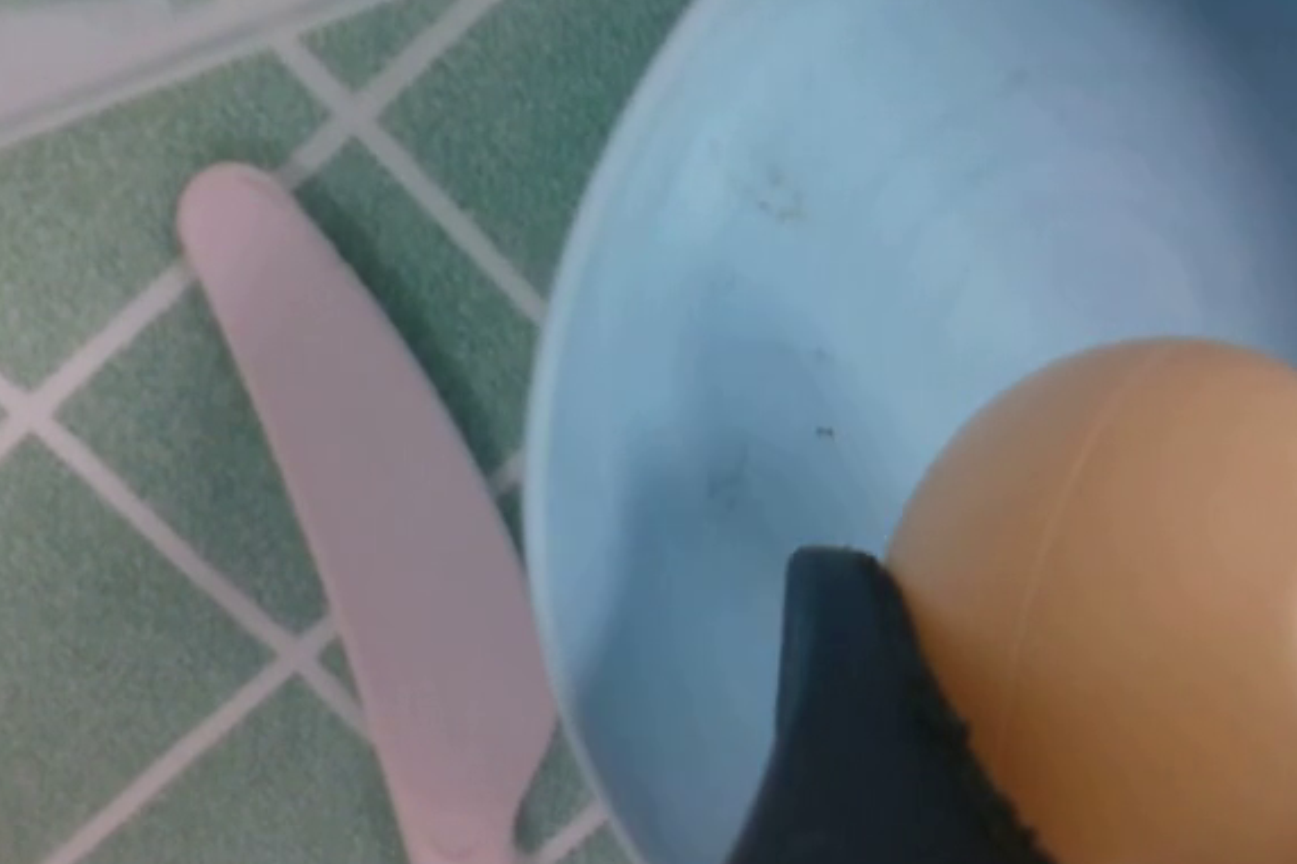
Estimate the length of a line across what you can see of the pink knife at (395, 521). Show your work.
True size ≈ 2.1 cm
Opposite edges: (314, 551), (487, 488)
Size in pixels = √((487 - 314)² + (551 - 488)²) = 184 px
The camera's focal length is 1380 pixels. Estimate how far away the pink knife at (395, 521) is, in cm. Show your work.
Depth = focal length · true size / size in pixels = 1380 · 2.1 / 184 = 15.8 cm
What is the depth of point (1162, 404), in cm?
11.1
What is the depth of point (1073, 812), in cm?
10.2
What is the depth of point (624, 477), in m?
0.14
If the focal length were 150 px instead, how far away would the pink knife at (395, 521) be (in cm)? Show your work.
Depth = focal length · true size / size in pixels = 150 · 2.1 / 184 = 1.7 cm
